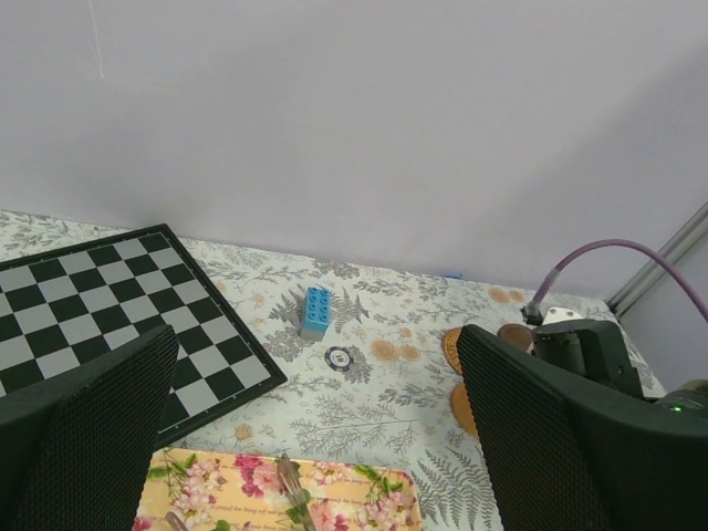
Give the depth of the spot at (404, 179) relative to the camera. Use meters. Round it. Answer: about 0.71 meters
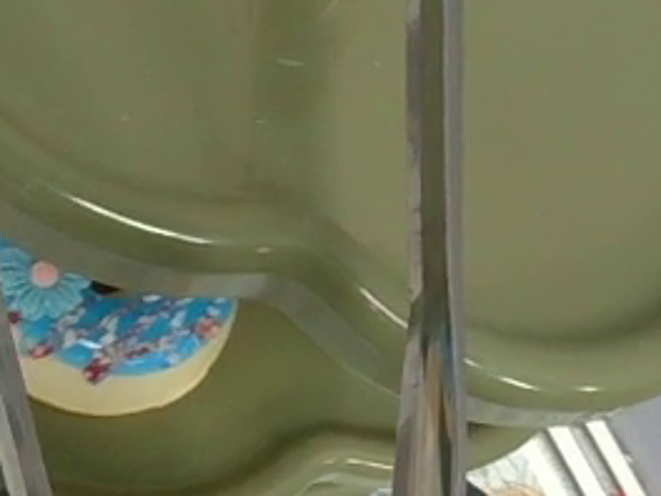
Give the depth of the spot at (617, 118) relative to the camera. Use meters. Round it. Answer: about 0.21 meters
